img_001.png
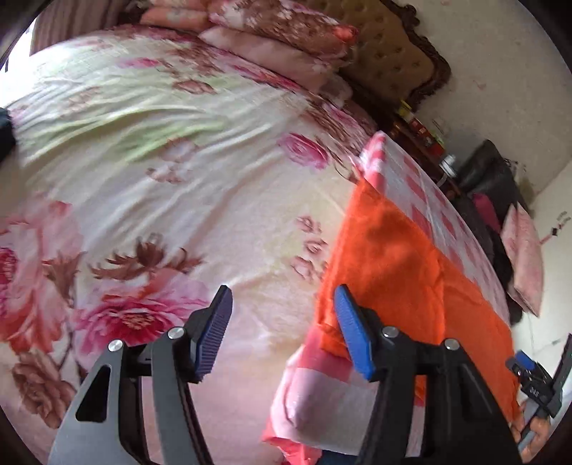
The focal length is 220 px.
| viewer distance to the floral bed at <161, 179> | 26.3 cm |
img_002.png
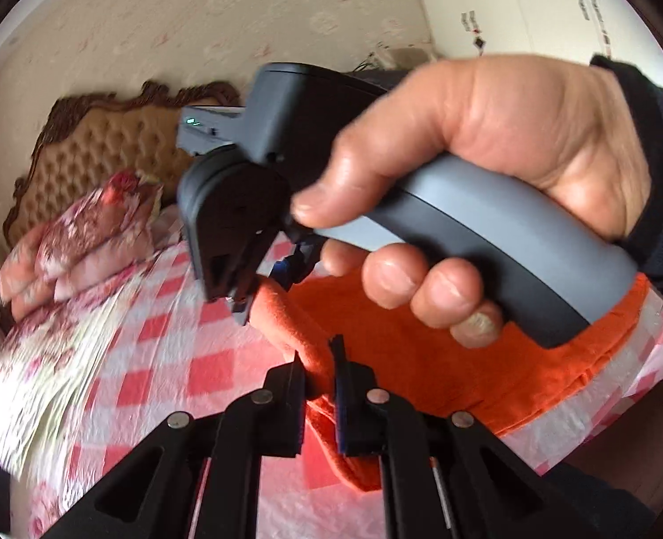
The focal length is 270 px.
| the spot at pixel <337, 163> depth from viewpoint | 7.0 cm |
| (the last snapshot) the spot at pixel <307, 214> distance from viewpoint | 8.1 cm |
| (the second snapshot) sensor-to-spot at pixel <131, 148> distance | 109.0 cm |
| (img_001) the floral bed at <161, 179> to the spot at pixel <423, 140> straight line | 133.4 cm |
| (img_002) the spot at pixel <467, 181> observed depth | 6.8 cm |
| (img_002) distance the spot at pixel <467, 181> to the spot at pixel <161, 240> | 122.2 cm |
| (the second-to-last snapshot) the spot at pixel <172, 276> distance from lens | 21.3 cm |
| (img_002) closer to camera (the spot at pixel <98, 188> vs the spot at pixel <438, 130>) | the spot at pixel <438, 130> |
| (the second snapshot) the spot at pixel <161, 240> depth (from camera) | 101.1 cm |
